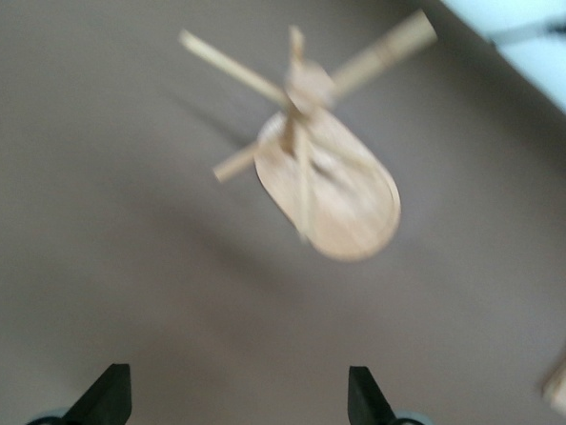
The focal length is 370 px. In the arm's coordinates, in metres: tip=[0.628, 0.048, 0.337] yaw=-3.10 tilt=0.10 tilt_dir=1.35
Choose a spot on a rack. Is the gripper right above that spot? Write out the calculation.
Rack: pixel (336, 191)
Where the gripper would land: (262, 232)
Error right in the picture ~ 0.097 m
Error up in the picture ~ 0.053 m
Picture right, in the arm's axes = (cos(yaw), sin(yaw)) = (cos(-3.10), sin(-3.10)) = (-0.999, -0.042)
Picture up, in the arm's axes = (-sin(yaw), cos(yaw)) = (0.042, -0.999)
Move = error right * picture right + error up * picture up = 0.097 * (-0.999, -0.042) + 0.053 * (0.042, -0.999) = (-0.095, -0.057) m
Goal = tip + move = (0.628, 0.048) + (-0.095, -0.057) = (0.533, -0.009) m
Length of the move = sqrt((-0.095)**2 + (-0.057)**2) = 0.111 m
Lined up (within 0.02 m)? 0.111 >= 0.02, so no
